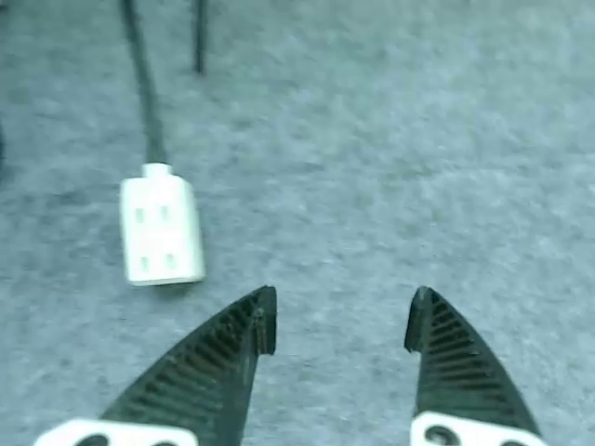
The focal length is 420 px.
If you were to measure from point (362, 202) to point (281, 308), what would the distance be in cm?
6.6

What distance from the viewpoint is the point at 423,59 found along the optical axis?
0.204 metres

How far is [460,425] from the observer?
0.250 ft

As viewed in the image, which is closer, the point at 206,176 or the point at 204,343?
the point at 204,343

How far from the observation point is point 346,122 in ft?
0.674

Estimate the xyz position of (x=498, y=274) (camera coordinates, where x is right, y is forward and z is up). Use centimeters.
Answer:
(9.2, 20.4, -2.5)

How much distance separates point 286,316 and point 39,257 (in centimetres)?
12.8

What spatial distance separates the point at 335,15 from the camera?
0.205 metres

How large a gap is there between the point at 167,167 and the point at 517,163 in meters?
0.171

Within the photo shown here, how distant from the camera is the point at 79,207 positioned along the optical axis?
0.211 meters

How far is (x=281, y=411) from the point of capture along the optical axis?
0.680ft

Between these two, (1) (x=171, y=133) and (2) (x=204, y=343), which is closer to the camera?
(2) (x=204, y=343)

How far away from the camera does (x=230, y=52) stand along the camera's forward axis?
0.207 metres

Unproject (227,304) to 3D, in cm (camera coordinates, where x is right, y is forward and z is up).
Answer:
(-4.1, 20.9, -4.0)

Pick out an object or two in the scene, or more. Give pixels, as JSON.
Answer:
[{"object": "black cord", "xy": [146, 91]}]

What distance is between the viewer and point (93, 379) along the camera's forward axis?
0.211 metres

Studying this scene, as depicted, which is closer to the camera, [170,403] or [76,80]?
[170,403]

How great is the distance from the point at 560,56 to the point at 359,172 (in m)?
0.111
